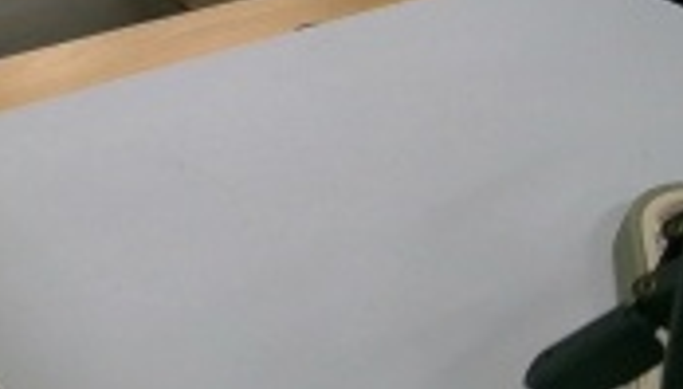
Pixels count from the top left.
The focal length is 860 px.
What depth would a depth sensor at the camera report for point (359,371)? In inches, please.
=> 13.7 inches
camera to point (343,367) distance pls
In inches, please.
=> 13.8 inches
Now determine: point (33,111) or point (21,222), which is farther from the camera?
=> Point (33,111)
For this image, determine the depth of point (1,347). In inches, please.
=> 12.9 inches
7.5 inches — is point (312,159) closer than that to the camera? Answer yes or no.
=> No
